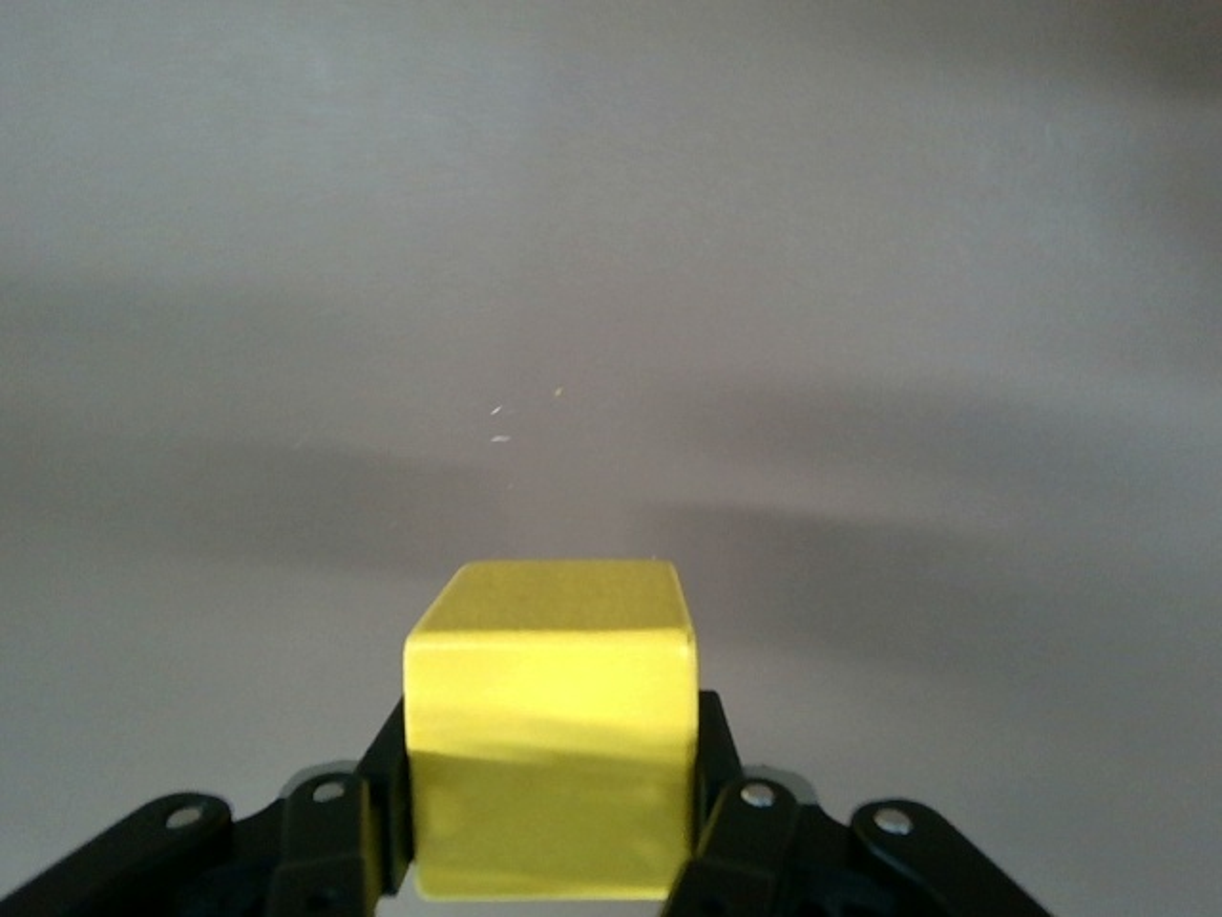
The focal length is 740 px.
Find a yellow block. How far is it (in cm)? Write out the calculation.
Position in the image: (548, 669)
Edges: (407, 729), (695, 729)
Apparent size = 695 - 407 = 288 px
Physical size ≈ 4.9 cm
Depth = focal length × physical size / apparent size = 740 × 4.9 / 288 = 12.6 cm
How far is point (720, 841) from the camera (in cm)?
10.3
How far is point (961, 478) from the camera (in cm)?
30.6
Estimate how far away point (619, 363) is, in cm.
30.2
